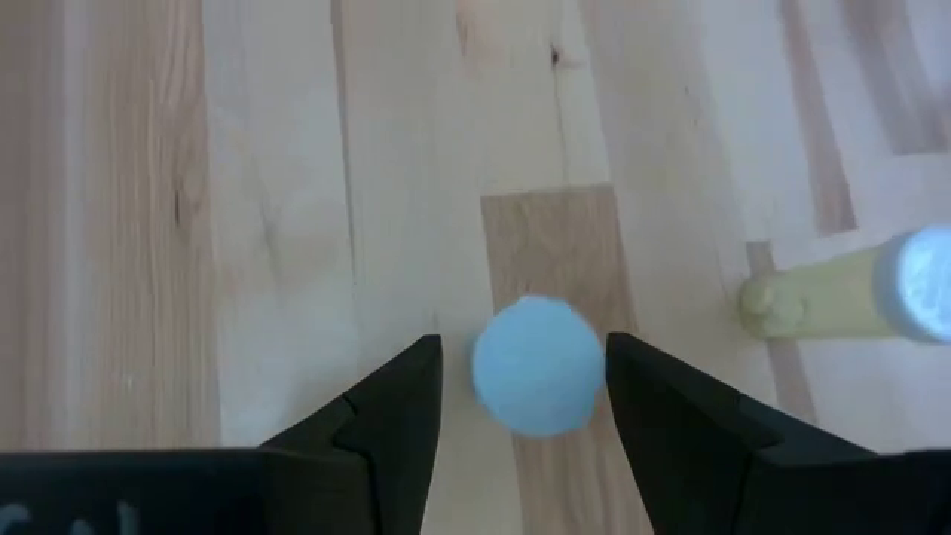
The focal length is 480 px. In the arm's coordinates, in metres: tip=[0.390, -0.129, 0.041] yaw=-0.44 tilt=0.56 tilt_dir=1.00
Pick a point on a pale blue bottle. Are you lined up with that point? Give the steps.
Pale blue bottle: at (538, 366)
Spot straight below the gripper: (524, 357)
Offset right in the image: about 0.000 m
Offset up in the image: about -0.002 m
Image right, in the arm's axes = (cos(yaw), sin(yaw)) = (cos(-0.44), sin(-0.44)) = (0.905, -0.426)
Image up, in the arm's axes = (-sin(yaw), cos(yaw)) = (0.426, 0.905)
Move = offset right * image right + offset up * image up = 0.000 * (0.905, -0.426) + (-0.002) * (0.426, 0.905) = (-0.001, -0.002) m
New position = tip + move = (0.390, -0.129) + (-0.001, -0.002) = (0.389, -0.131) m
Length of the move = sqrt((-0.001)^2 + (-0.002)^2) = 0.002 m
Lined up (within 0.02 m)? 0.002 < 0.02, so yes
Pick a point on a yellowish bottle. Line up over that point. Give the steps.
Yellowish bottle: at (853, 290)
Spot straight below the gripper: (524, 357)
Offset right in the image: about 0.082 m
Offset up in the image: about 0.016 m
Image right, in the arm's axes = (cos(yaw), sin(yaw)) = (cos(-0.44), sin(-0.44)) = (0.905, -0.426)
Image up, in the arm's axes = (-sin(yaw), cos(yaw)) = (0.426, 0.905)
Move = offset right * image right + offset up * image up = 0.082 * (0.905, -0.426) + 0.016 * (0.426, 0.905) = (0.081, -0.020) m
New position = tip + move = (0.390, -0.129) + (0.081, -0.020) = (0.471, -0.149) m
Length of the move = sqrt(0.081^2 + (-0.020)^2) = 0.083 m
Lined up before the move (within 0.02 m)? 0.083 >= 0.02, so no
